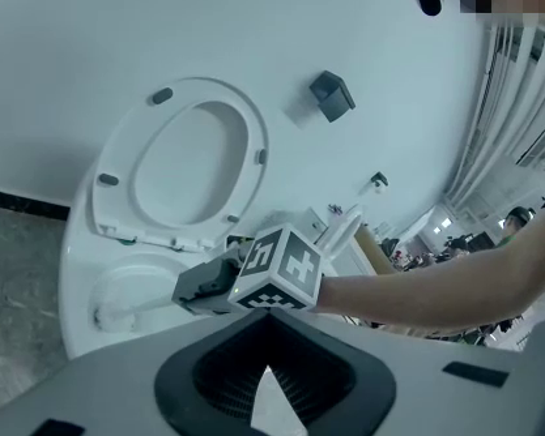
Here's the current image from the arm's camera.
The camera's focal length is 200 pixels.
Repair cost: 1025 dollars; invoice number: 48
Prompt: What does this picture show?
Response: A wide-angle view of a white toilet with its seat raised, with a person's arm reaching in and a gripper that has a patterned cube on it held over the bowl.

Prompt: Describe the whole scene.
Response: A white toilet with its seat up stands against a pale wall, and a gripper with a black-and-white patterned cube is held near the bowl. A bare arm reaches in from the right, and a dark box-shaped fixture is on the wall. Behind the arm is a cluttered room with a person in it.

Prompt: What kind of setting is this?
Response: A toilet by a pale wall, in a larger indoor room.

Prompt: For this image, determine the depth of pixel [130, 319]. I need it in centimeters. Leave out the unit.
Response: 50.5

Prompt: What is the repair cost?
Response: 1025 dollars

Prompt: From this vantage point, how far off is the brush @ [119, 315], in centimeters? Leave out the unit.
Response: 44.5

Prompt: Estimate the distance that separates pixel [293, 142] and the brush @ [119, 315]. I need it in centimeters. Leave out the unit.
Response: 97.5

